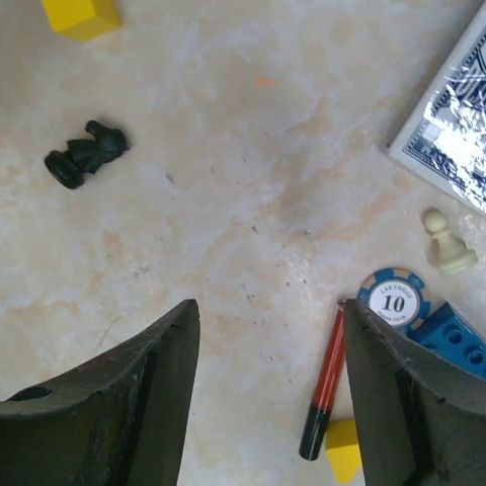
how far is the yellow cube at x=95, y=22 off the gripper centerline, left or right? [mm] 89 millimetres to the left, approximately.
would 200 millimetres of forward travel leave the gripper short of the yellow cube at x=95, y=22 no
